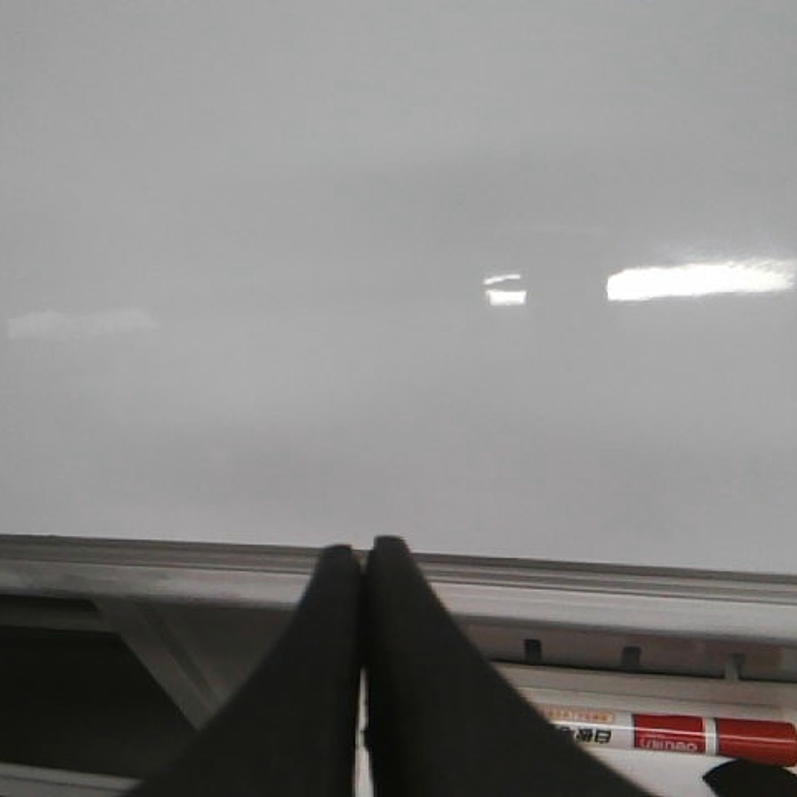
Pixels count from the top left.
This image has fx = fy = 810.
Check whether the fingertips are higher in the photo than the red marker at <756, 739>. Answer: yes
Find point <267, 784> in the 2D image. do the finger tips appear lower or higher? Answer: higher
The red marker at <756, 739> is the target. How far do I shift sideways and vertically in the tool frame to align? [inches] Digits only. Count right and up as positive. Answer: (6.3, -7.2)
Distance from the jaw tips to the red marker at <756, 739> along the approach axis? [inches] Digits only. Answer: 6.3
